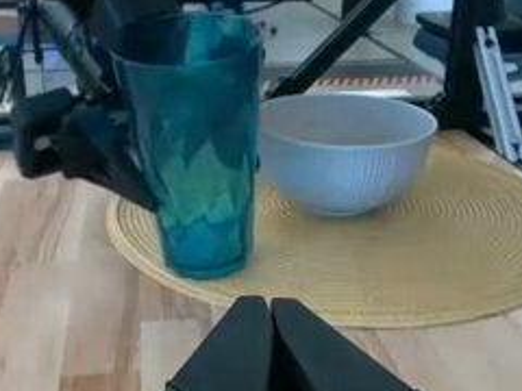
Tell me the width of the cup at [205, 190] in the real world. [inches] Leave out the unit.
2.8
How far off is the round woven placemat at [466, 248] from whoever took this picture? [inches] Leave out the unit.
20.7
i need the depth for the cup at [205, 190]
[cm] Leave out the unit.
43.2
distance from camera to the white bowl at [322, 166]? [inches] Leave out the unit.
20.8
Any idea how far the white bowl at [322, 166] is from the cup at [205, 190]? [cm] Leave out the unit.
13.2
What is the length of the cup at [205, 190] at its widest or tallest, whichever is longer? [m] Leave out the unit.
0.173
